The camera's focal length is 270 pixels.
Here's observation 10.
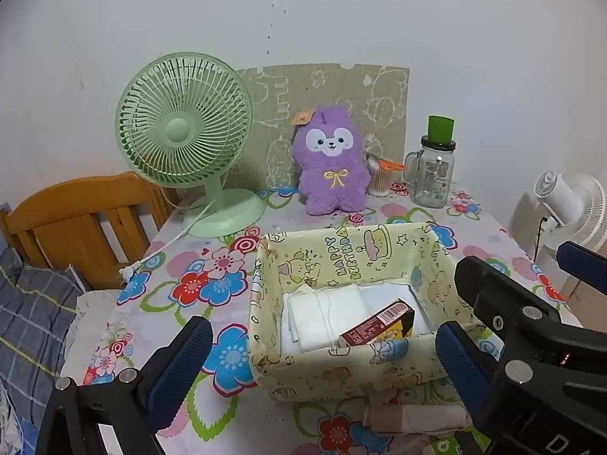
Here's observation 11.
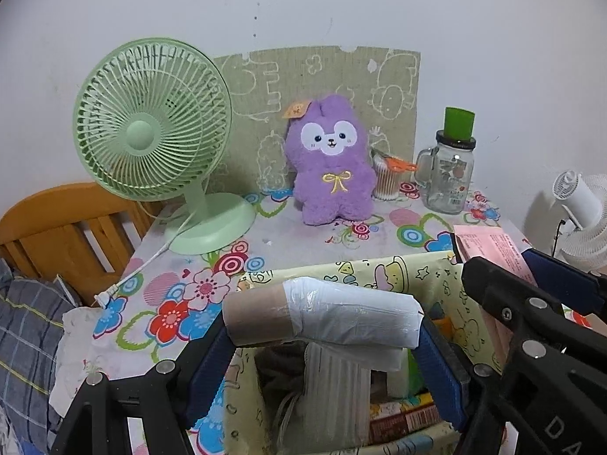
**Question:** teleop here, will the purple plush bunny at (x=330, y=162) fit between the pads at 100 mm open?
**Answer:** No.

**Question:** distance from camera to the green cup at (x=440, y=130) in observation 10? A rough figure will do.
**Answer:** 449 mm.

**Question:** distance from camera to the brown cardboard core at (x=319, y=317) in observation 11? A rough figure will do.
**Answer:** Approximately 108 mm.

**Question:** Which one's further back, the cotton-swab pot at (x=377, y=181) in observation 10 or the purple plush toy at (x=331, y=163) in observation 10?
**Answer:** Looks like the cotton-swab pot.

